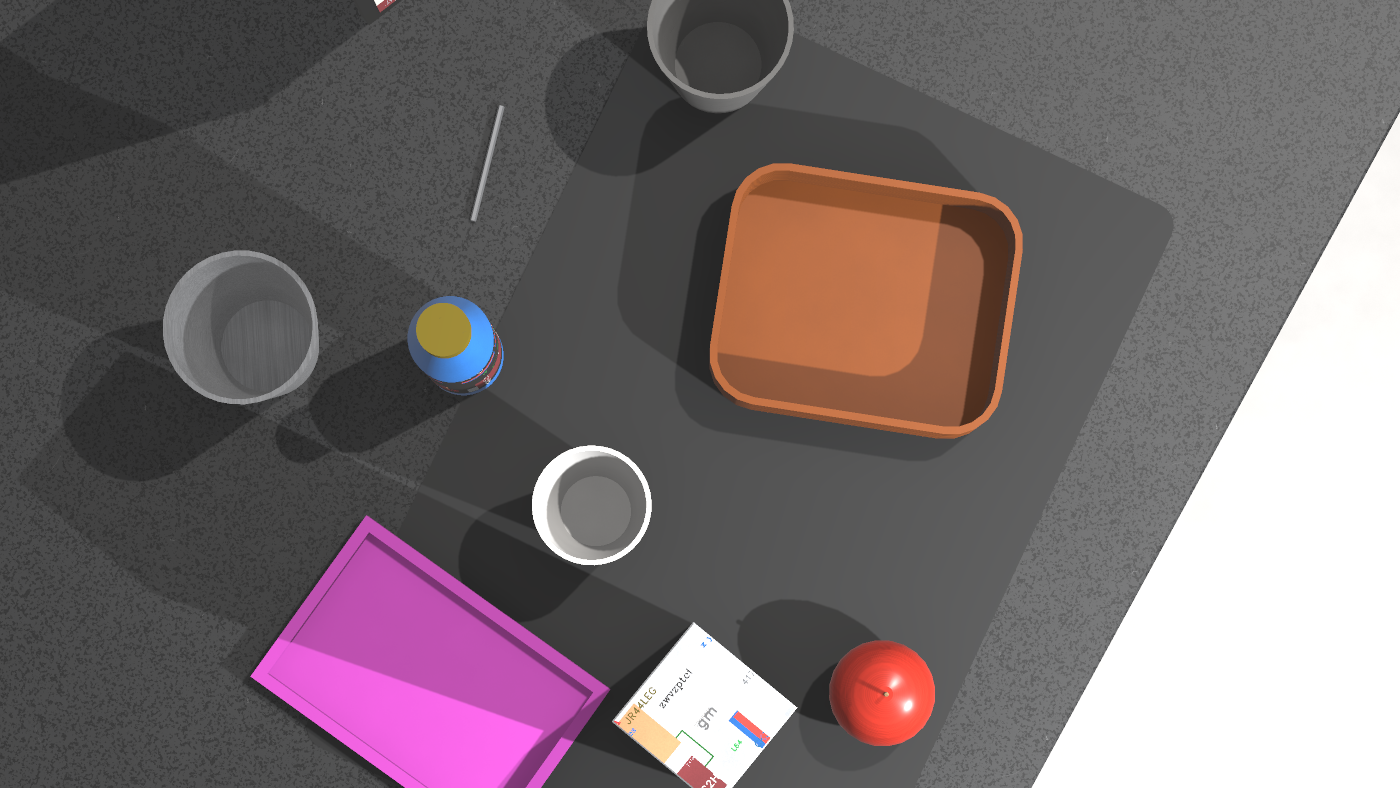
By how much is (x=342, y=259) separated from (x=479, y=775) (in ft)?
1.062

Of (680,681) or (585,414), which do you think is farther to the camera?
(585,414)

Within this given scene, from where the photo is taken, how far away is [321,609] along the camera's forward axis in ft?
5.636

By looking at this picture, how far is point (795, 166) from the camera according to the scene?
1704 millimetres

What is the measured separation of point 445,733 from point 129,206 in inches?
14.75

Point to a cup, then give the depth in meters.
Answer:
(241,328), 1.731 meters

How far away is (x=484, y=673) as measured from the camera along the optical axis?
1.715 m

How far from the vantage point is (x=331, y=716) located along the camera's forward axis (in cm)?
171.3

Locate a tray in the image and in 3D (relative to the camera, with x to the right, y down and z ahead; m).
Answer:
(426, 673), at (-0.164, 0.168, 1.715)

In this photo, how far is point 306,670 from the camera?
1.715 m

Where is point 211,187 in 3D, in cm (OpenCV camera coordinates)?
(-29.8, -12.6, 174.3)

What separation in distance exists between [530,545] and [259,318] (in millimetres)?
215

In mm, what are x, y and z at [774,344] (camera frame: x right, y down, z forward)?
(45, -30, 1733)

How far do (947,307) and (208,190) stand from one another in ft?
1.498

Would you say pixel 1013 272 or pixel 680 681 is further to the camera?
pixel 1013 272

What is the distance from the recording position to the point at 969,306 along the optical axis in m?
1.735

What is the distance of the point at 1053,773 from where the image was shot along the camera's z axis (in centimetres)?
252.9

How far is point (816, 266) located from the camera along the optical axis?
5.699 feet
